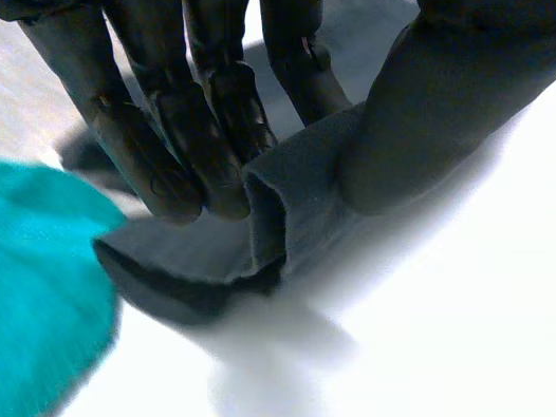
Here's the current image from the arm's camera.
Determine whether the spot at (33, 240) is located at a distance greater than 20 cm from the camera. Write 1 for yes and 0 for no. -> 1
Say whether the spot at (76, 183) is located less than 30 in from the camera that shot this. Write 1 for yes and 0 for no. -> 1
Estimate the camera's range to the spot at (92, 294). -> 27.8 cm
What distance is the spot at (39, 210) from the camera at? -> 31.4 cm
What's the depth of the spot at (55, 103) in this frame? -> 62.7 cm
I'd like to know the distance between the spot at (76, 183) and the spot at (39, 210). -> 3.6 cm
